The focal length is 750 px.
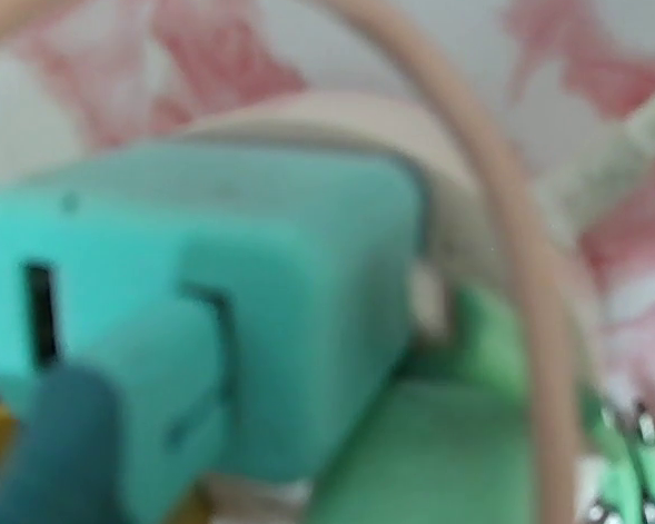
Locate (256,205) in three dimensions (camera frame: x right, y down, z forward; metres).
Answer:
(-0.007, -0.005, 0.070)

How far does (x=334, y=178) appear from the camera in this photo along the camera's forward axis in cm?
8.0

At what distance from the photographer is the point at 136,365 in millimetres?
57

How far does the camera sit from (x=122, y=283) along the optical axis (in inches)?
2.72

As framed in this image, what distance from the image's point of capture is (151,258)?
0.222ft

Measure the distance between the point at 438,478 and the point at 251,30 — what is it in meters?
0.093

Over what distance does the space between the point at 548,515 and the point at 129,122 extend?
0.383ft

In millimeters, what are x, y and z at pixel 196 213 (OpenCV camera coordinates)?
(-12, -4, 68)

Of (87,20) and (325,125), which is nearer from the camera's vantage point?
(325,125)

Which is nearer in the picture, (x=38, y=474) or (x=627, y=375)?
(x=38, y=474)

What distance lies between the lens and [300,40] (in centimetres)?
13.2

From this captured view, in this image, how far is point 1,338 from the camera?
7.5 centimetres

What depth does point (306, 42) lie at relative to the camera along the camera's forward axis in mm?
132

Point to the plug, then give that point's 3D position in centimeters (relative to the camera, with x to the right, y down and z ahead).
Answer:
[409, 520], at (0.7, 2.4, 6.6)

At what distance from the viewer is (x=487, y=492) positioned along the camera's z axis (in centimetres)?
6.9

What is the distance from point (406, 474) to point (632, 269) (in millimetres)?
74

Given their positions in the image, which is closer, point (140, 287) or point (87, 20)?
point (140, 287)
